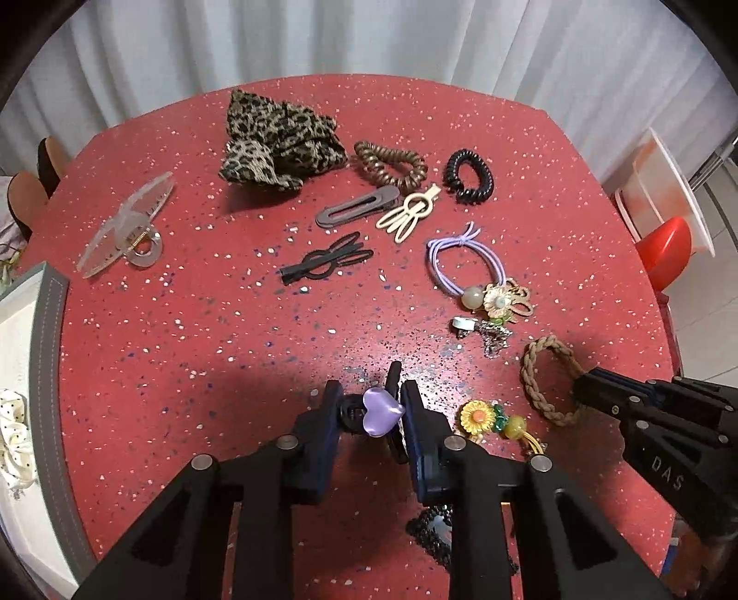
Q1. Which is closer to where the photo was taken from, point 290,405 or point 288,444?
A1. point 288,444

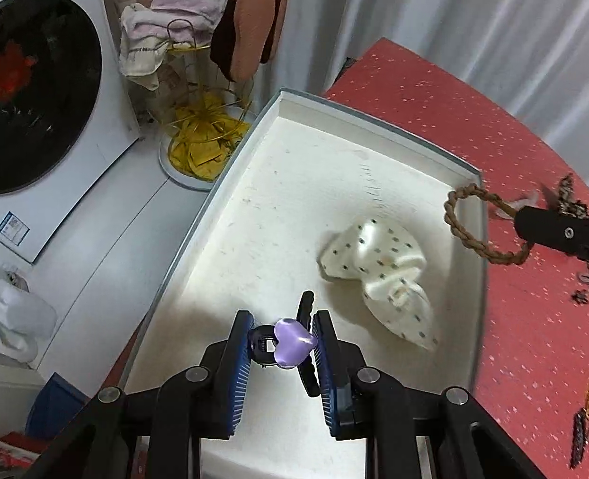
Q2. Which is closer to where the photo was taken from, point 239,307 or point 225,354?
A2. point 225,354

